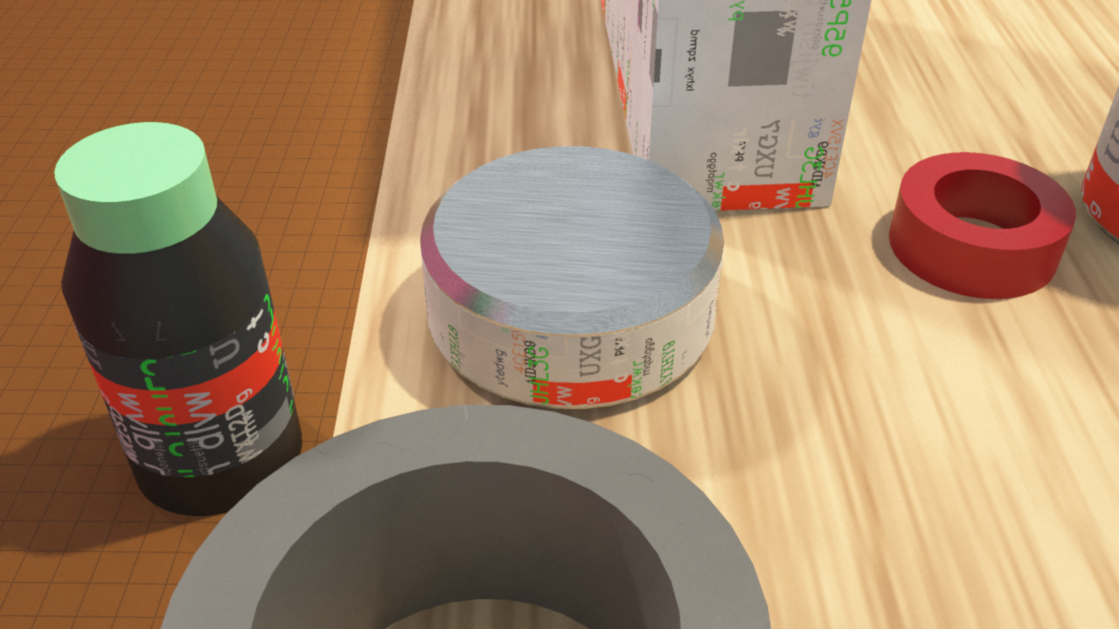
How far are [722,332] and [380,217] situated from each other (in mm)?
122

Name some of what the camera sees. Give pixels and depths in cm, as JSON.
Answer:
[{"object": "can", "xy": [572, 276], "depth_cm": 28.8}]

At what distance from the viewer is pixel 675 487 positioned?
0.218m

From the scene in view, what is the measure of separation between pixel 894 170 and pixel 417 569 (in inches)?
9.22

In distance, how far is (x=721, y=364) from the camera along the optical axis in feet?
1.030

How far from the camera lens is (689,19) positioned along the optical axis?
1.057 ft

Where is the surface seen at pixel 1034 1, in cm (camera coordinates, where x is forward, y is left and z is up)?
(48.9, -21.1, 13.9)

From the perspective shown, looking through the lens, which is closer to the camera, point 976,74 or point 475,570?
point 475,570

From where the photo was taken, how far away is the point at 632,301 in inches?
11.05

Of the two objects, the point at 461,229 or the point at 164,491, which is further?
the point at 461,229

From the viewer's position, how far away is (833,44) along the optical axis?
1.085 ft

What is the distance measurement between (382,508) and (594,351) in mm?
79

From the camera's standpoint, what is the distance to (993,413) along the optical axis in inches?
11.79

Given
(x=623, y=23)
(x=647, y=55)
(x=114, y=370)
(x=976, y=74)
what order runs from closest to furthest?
1. (x=114, y=370)
2. (x=647, y=55)
3. (x=623, y=23)
4. (x=976, y=74)

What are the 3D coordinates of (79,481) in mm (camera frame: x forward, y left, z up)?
(282, 123, -43)

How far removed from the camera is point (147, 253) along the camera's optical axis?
22.8cm

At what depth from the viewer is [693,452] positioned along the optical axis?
289 millimetres

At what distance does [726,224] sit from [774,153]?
0.028 meters
